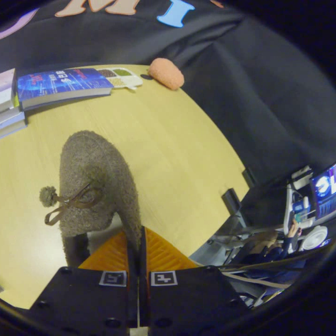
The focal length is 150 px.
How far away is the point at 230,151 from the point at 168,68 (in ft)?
1.507

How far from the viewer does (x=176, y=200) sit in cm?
33.1

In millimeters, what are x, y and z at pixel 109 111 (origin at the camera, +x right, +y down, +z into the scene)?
(-156, -182, 376)

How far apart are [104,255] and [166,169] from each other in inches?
11.30

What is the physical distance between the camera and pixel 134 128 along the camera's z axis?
0.381 metres

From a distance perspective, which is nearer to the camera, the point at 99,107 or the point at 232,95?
the point at 99,107

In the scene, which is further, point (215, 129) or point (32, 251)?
point (215, 129)

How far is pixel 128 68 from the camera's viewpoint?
58.9 cm

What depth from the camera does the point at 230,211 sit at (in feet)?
1.292

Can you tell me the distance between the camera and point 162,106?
0.493 m

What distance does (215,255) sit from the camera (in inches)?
44.27

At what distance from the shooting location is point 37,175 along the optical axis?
0.695 ft

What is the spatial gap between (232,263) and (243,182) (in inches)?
24.94

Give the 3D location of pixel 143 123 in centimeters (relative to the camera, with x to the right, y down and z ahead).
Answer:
(-6.4, -14.0, 40.4)

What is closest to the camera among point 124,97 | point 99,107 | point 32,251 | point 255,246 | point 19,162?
point 32,251

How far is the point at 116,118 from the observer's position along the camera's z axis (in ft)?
1.231

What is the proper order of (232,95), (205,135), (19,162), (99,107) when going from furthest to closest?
(232,95), (205,135), (99,107), (19,162)

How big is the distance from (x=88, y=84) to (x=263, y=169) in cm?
111.2

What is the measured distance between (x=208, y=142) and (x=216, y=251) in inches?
47.03

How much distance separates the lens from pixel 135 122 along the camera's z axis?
0.395m

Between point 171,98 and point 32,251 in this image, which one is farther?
point 171,98

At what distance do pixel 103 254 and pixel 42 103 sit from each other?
390 millimetres

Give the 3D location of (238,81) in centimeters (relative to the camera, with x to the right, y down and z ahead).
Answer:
(48.3, -61.8, 74.1)
